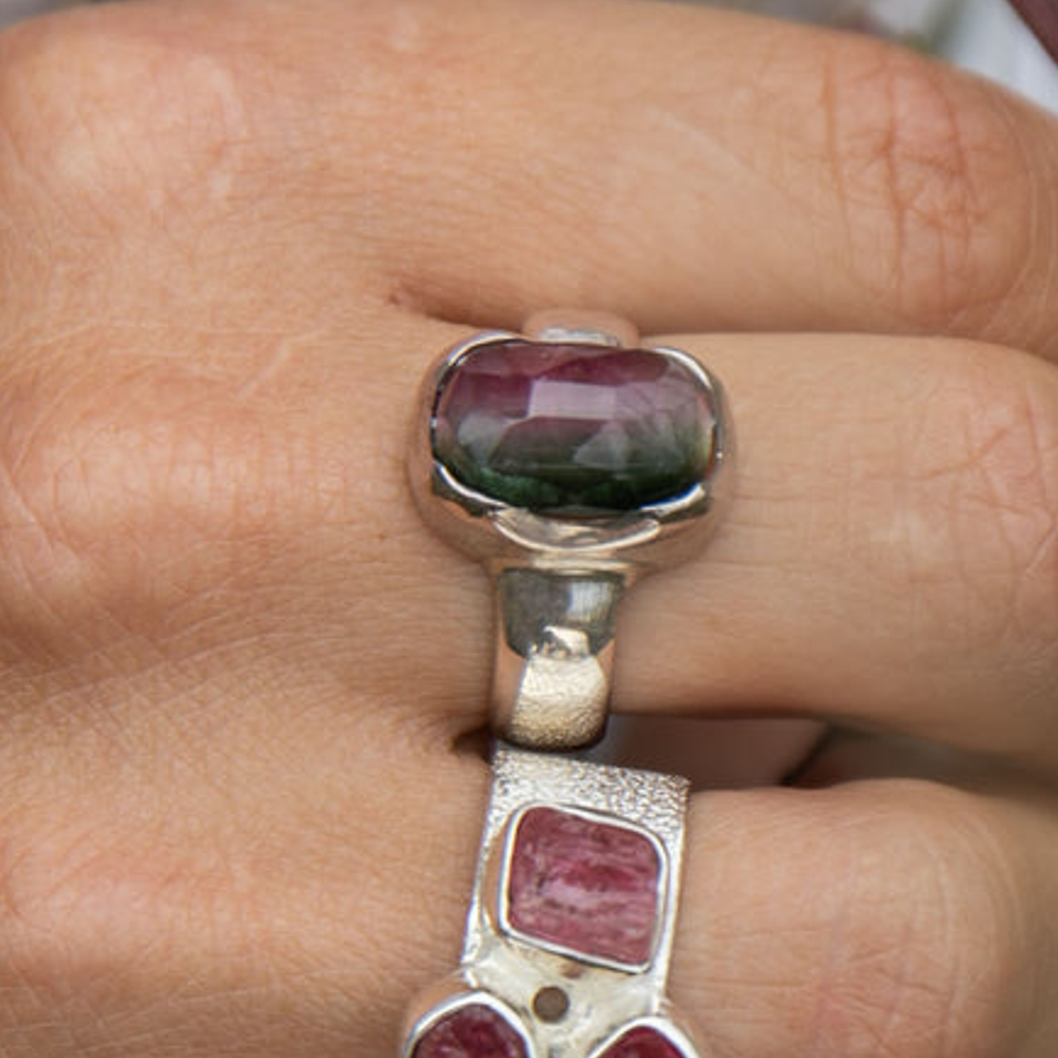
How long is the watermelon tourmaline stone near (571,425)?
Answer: 0.6 inches
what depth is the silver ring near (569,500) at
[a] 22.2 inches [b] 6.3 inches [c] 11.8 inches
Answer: b
